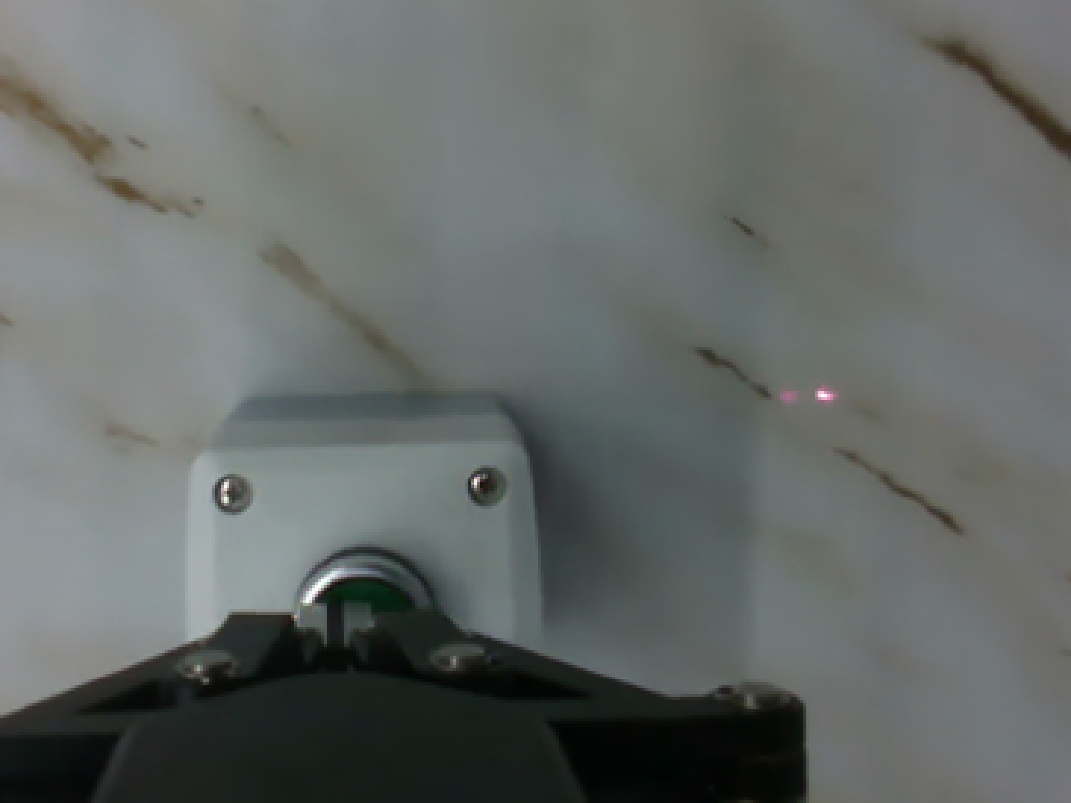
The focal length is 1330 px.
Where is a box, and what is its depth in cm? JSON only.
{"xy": [357, 501], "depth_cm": 25.9}
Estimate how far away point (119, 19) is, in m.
0.33
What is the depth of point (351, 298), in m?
0.33
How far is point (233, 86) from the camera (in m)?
0.33
